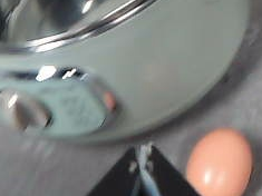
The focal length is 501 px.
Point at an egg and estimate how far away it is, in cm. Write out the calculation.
Pixel: (220, 166)
Opposite edges: (197, 140), (245, 188)
Size in pixels = √((245 − 197)² + (188 − 140)²) = 68 px
Physical size ≈ 4.5 cm
Distance = focal length × physical size / size in pixels = 501 × 4.5 / 68 = 33.2 cm
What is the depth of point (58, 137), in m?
0.37
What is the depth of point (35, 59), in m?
0.31
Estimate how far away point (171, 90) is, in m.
0.36
